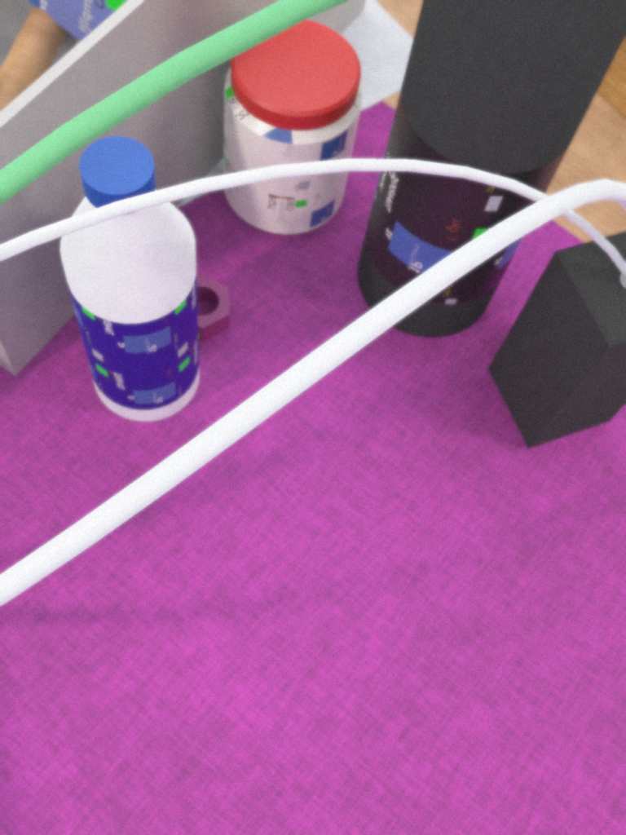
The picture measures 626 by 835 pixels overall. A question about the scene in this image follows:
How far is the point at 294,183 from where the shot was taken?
0.539m

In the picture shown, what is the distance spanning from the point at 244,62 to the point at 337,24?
179mm

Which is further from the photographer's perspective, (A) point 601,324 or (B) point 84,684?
(B) point 84,684

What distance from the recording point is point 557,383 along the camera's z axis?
487mm

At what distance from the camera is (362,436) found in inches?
21.16

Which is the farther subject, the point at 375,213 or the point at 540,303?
the point at 375,213

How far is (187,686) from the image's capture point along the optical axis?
469 mm

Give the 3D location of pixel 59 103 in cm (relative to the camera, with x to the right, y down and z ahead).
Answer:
(-11.6, -14.3, 42.0)

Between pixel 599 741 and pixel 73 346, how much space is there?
365mm

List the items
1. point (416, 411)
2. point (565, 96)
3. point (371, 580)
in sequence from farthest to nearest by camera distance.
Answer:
point (416, 411)
point (371, 580)
point (565, 96)

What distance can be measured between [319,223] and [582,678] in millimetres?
313

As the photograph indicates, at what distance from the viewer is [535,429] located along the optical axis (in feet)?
1.725

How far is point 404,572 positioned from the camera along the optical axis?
505 millimetres

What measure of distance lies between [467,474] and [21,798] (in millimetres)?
289

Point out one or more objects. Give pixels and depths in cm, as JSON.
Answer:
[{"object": "bottle", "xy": [134, 287], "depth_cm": 40.8}]

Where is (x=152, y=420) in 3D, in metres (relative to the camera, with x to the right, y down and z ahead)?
(-0.093, 0.002, 0.528)

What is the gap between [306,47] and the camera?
51.2 centimetres

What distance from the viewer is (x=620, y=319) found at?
43.5 centimetres
